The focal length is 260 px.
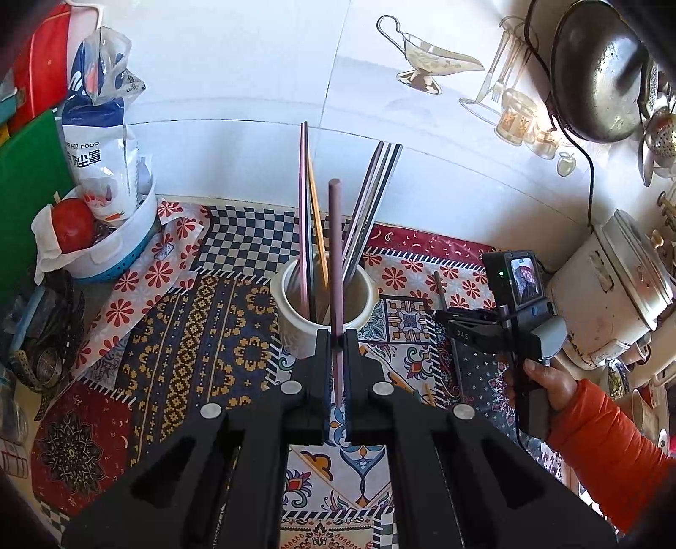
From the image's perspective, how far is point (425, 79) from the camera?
22.4 centimetres

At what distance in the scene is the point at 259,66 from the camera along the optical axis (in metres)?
0.21

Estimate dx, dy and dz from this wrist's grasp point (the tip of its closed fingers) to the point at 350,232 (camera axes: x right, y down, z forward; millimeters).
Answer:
(11, -73, 122)

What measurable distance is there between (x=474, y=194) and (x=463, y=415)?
367 mm

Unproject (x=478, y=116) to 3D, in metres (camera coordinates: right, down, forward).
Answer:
(0.178, -0.197, 0.251)

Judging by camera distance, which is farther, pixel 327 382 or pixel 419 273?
pixel 419 273

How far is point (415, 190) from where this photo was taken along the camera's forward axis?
349 millimetres

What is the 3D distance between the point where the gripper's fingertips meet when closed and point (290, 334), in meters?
0.12

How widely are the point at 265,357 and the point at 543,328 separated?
0.29 metres

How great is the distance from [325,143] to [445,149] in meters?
0.16

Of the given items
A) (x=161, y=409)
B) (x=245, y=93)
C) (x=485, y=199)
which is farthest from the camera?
(x=485, y=199)

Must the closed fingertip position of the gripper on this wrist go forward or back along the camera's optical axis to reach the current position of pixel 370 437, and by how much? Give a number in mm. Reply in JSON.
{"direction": "back", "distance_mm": 62}

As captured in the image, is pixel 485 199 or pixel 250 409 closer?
pixel 250 409

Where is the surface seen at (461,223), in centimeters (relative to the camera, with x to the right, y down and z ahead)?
(20.3, -8.0, 39.0)

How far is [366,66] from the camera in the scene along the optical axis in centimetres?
21.8

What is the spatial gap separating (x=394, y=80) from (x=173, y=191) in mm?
353

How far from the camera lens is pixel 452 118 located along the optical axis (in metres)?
0.26

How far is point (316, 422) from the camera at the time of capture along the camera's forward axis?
6.9cm

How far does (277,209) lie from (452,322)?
0.28 m

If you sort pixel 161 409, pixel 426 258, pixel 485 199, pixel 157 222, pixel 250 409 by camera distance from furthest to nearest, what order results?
pixel 426 258 → pixel 485 199 → pixel 157 222 → pixel 161 409 → pixel 250 409

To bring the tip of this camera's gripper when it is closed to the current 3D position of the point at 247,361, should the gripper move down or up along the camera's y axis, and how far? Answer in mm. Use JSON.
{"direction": "down", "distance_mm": 65}

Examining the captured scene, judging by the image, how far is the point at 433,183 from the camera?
0.34 metres

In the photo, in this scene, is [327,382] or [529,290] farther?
[529,290]

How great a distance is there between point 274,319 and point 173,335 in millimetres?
130

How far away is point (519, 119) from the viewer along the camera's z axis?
240 mm

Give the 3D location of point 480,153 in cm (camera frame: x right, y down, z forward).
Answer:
(19.4, -16.3, 29.1)

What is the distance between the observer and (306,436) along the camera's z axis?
0.07 metres
